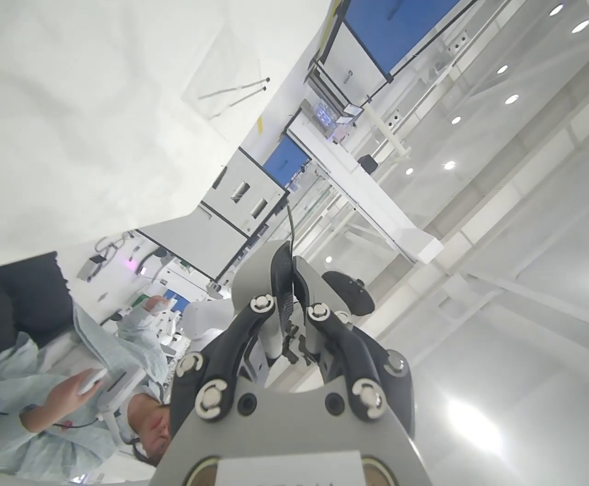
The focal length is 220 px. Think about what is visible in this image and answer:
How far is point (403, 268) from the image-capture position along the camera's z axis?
149.60 inches

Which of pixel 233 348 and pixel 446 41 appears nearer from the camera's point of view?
pixel 233 348

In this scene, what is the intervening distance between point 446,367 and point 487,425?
2.481ft

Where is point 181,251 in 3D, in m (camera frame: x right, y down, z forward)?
(-0.586, -0.026, 1.096)

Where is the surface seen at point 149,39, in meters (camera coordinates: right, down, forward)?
(-0.111, -0.170, 0.156)

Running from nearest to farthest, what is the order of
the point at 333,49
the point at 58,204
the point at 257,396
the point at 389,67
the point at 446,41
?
the point at 257,396 < the point at 58,204 < the point at 389,67 < the point at 333,49 < the point at 446,41

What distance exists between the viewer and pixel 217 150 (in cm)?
45.4

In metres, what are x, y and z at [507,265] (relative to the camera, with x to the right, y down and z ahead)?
(3.029, 0.109, 2.851)

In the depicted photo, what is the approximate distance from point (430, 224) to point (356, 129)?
7.686ft

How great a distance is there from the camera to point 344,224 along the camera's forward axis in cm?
523.5

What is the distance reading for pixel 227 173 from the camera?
3.379 ft

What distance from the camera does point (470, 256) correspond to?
3.232m

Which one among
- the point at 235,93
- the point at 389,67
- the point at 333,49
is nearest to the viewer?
the point at 235,93

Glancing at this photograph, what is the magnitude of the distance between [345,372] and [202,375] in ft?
0.161

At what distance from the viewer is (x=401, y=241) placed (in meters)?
3.580

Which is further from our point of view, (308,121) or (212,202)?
(308,121)

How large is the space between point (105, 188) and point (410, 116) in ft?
17.832

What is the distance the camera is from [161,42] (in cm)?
16.7

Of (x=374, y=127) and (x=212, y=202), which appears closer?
(x=212, y=202)

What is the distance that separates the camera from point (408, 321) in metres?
3.562

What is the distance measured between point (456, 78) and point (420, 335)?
480.4 centimetres

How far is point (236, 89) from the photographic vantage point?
344mm

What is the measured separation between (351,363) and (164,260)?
2812mm
